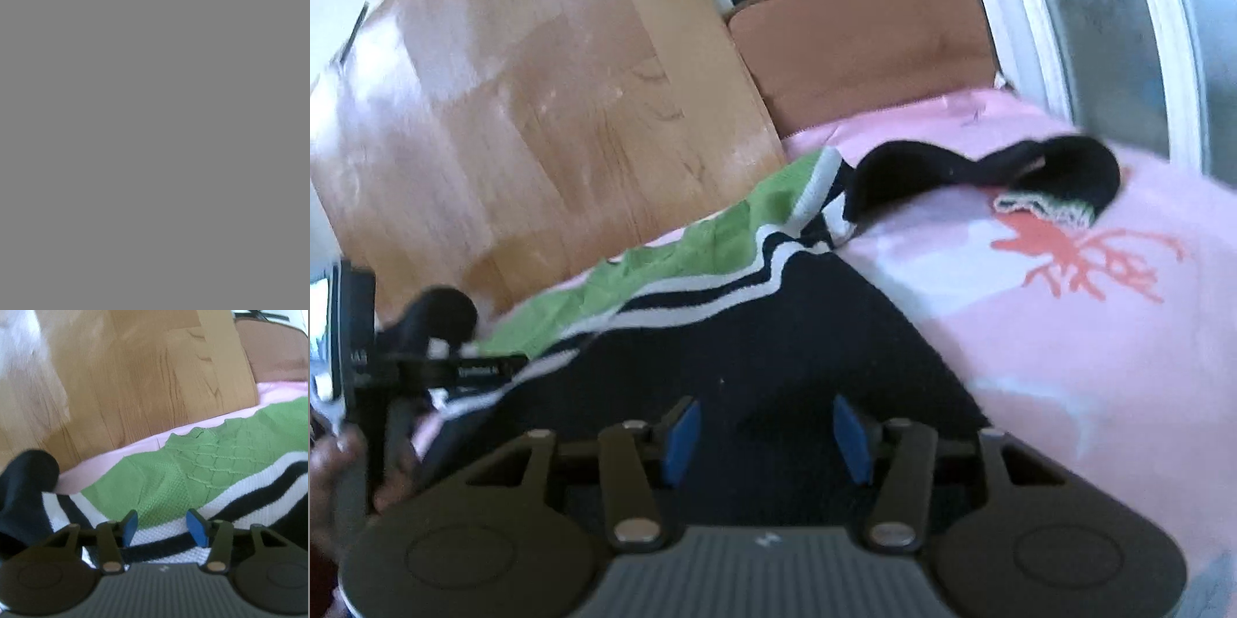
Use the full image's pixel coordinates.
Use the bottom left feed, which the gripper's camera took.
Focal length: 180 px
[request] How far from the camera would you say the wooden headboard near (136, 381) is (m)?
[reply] The camera is separated from the wooden headboard near (136, 381) by 0.336 meters.
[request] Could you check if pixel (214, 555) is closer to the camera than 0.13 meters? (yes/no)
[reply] Yes.
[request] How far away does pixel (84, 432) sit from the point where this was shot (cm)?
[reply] Relative to the camera, pixel (84, 432) sits at a depth of 37.5 centimeters.
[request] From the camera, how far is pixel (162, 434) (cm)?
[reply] Pixel (162, 434) lies at roughly 37.9 centimeters from the camera.
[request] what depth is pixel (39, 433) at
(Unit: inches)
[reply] Seen from the camera, pixel (39, 433) lies at a depth of 14.0 inches.
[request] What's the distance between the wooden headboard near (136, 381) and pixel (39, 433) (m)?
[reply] A string stretched from the wooden headboard near (136, 381) to pixel (39, 433) would measure 0.258 meters.
